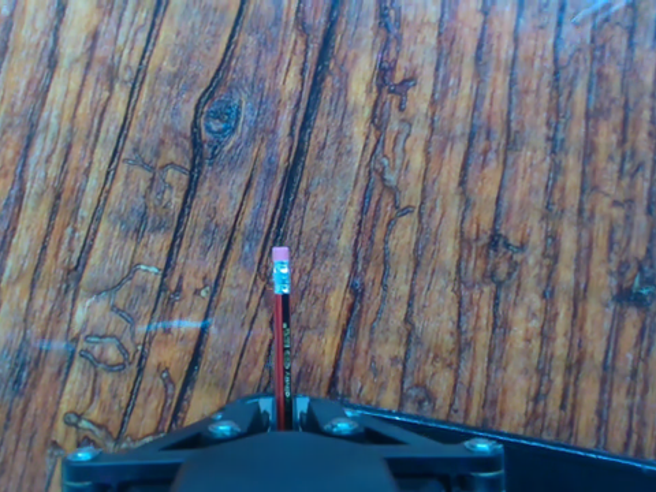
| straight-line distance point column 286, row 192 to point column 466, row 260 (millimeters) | 106 |
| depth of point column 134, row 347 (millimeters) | 325 |
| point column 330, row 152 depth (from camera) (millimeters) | 344 |
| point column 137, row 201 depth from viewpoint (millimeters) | 332 |
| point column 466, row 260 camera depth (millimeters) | 345 |
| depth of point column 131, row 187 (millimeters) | 332 |
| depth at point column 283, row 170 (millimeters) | 341 |
